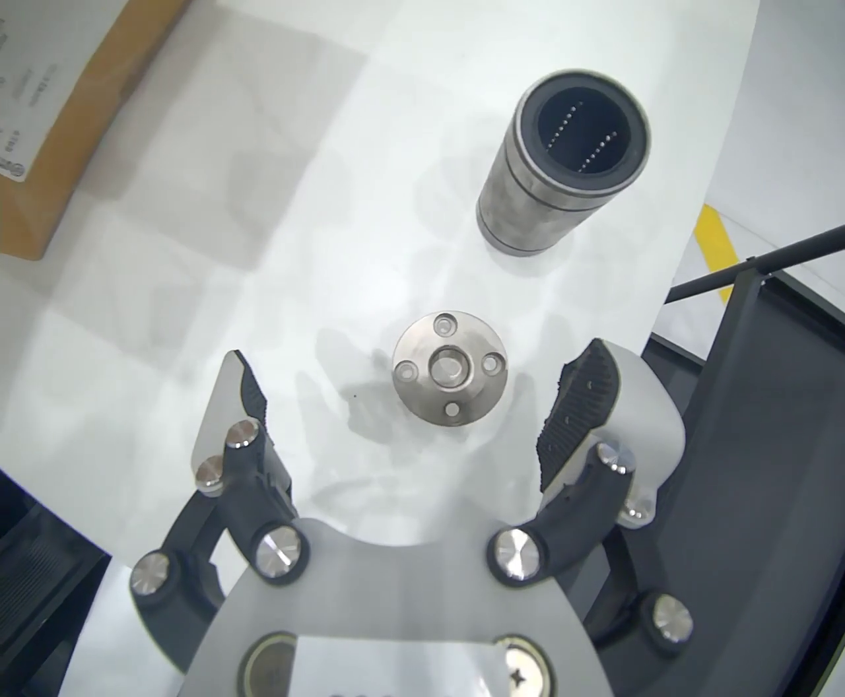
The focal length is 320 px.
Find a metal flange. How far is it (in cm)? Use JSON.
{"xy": [449, 379], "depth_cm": 15.7}
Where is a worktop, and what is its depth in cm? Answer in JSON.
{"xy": [199, 265], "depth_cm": 18.3}
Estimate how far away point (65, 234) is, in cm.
18.6
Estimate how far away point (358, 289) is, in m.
0.180
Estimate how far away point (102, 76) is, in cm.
16.4
